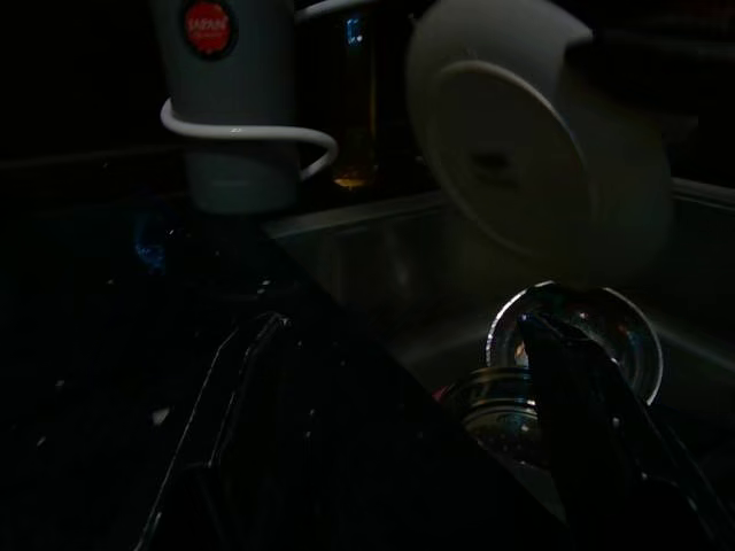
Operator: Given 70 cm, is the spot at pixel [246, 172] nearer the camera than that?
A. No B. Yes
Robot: B.
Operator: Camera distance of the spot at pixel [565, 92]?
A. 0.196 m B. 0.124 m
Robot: A.
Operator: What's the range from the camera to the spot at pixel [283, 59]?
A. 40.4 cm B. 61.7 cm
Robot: A.
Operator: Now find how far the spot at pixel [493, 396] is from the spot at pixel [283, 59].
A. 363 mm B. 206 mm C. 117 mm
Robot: A.
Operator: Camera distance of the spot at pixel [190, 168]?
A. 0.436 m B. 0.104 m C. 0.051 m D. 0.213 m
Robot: A.
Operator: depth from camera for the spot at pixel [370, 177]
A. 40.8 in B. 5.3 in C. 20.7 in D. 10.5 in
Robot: C.
